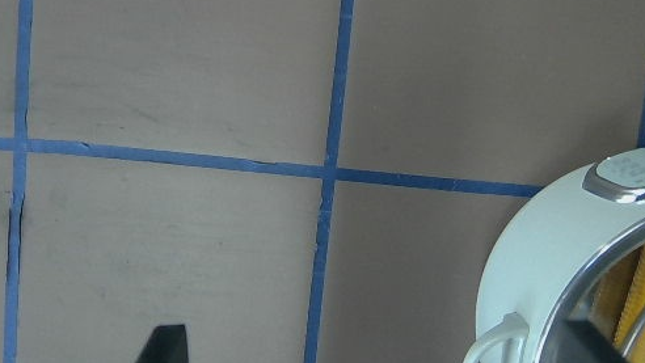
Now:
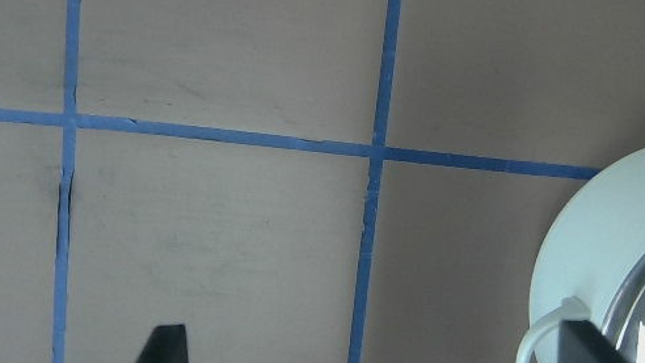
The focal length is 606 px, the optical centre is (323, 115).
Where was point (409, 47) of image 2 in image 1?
[359, 71]
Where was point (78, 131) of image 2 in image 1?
[29, 155]
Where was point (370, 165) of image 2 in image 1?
[322, 186]
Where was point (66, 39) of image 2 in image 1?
[16, 63]
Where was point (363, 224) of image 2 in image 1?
[316, 244]
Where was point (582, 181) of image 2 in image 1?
[525, 199]
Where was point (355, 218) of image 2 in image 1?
[309, 237]
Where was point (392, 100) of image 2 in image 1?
[343, 122]
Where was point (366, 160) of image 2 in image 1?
[318, 181]
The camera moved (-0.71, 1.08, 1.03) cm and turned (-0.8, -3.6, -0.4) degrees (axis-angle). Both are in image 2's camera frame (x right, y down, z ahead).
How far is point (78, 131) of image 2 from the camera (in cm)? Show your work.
Match in image 1: (29, 155)
Lens distortion: small
Without the rotation = (29, 155) rotated by (0.8, 3.6, 0.4) degrees = (75, 144)
Disparity in y = 144 - 131 = 13 px
Pixels from centre = 144 - 115 = 29 px
Depth = (focal length * move down - pixels from centre * move ahead) / disparity = (606 * 1.08 - 29 * 1.03) / 13 = (654.48 - 29.87) / 13 = 624.61 / 13 = 48.0 cm
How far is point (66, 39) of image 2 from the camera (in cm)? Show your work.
Match in image 1: (16, 63)
Lens distortion: small
Without the rotation = (16, 63) rotated by (0.8, 3.6, 0.4) degrees = (62, 54)
Disparity in y = 54 - 39 = 15 px
Pixels from centre = 54 - 115 = -61 px
Depth = (focal length * move down - pixels from centre * move ahead) / disparity = (606 * 1.08 - (-61) * 1.03) / 15 = (654.48 - (-62.83)) / 15 = 717.31 / 15 = 47.8 cm
